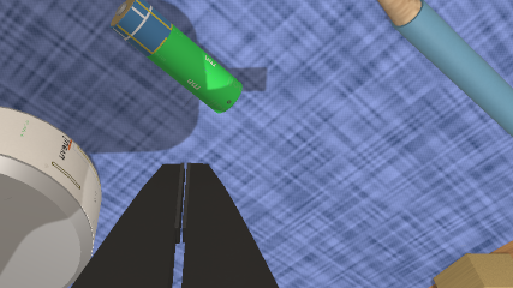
Input: Please check if the fingers are aligned to the marker within 50 mm.
a. Yes
b. No
Output: b
Input: How far off are the gripper fingertips from the nut?
a. 169 mm
b. 101 mm
c. 285 mm
Output: a
Input: 20 mm forward along the gripper axis — would that still leave it short of the marker?
a. No
b. Yes
Output: b
Input: Find the left/right offset of the battery relative to the tips of the gripper.
Output: left by 4 mm
